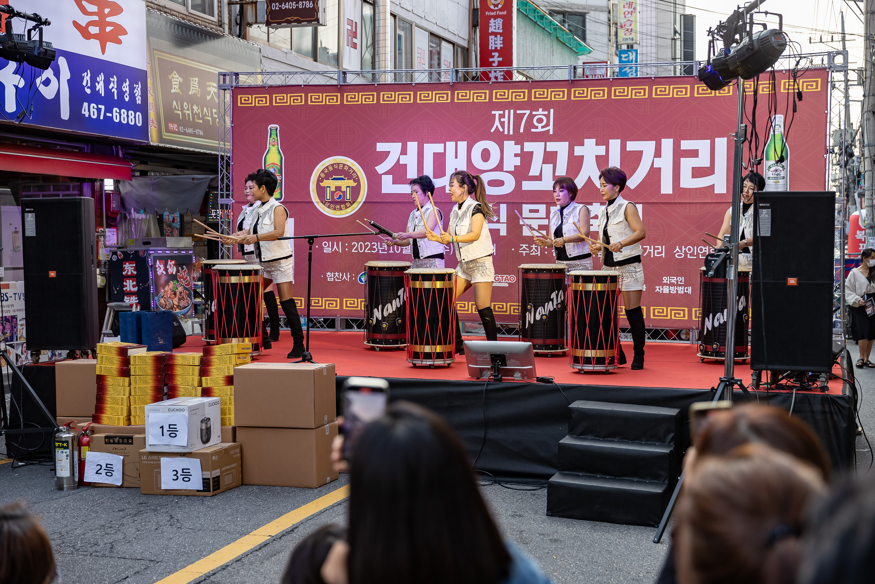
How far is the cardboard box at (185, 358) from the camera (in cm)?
577.3
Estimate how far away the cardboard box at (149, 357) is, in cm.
571.9
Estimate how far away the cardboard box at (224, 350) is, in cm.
578.5
